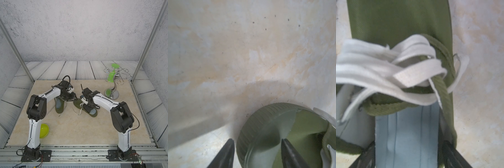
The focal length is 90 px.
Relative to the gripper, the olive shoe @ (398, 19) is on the left.
